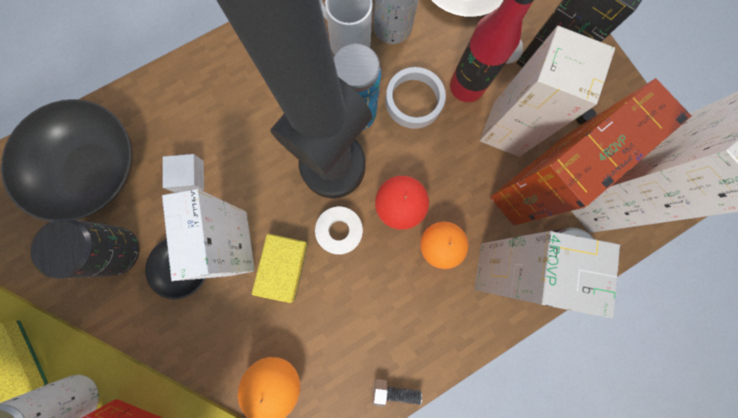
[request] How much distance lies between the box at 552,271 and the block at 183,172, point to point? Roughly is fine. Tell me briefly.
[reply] roughly 503 mm
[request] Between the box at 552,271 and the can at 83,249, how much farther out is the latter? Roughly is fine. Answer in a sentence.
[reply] That's about 94 mm.
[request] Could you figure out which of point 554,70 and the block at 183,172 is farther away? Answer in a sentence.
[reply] It's the block at 183,172.
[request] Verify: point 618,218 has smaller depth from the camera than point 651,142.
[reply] no
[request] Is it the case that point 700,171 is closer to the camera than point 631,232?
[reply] yes
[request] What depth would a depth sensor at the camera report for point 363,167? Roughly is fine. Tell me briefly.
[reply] Roughly 559 mm from the viewpoint.
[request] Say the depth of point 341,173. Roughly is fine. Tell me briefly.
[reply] Depth: 531 mm.
